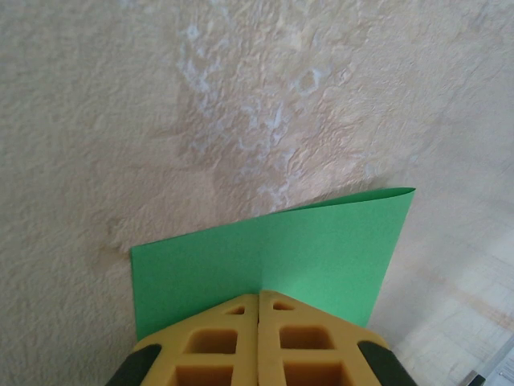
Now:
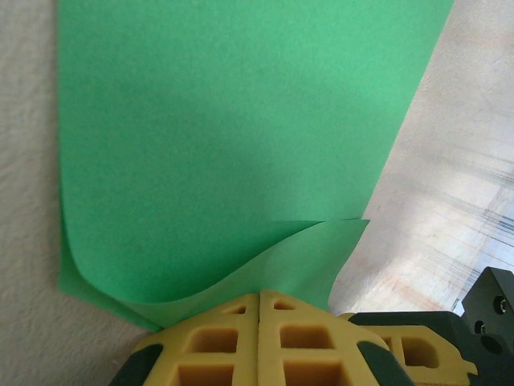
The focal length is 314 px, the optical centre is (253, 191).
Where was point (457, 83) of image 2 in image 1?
[428, 247]
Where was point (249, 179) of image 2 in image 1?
out of view
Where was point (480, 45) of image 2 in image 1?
[446, 214]
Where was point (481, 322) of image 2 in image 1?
out of view
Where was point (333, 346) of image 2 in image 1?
on the gripper
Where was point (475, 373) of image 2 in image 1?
out of view
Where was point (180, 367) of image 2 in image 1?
on the gripper
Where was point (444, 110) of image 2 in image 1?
[420, 267]
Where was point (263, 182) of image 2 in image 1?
out of view
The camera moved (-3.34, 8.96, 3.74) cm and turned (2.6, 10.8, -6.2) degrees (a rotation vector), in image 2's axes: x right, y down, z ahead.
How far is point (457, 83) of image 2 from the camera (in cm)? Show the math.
In image 1: (428, 247)
Lens distortion: small
Corrected for the turn = (428, 247) rotated by (-2.6, -10.8, 6.2) degrees = (351, 271)
Parallax in y = 271 - 83 = 188 px
Pixels from centre = 271 - 191 = 80 px
Depth = (focal length * move down - pixels from centre * move ahead) / parallax = (314 * 8.96 - 80 * 3.74) / 188 = (2813.44 - 299.2) / 188 = 2514.24 / 188 = 13.4 cm
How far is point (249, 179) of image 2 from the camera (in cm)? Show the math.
In image 1: out of view, so can't triangulate
Depth ≈ 7.1 cm
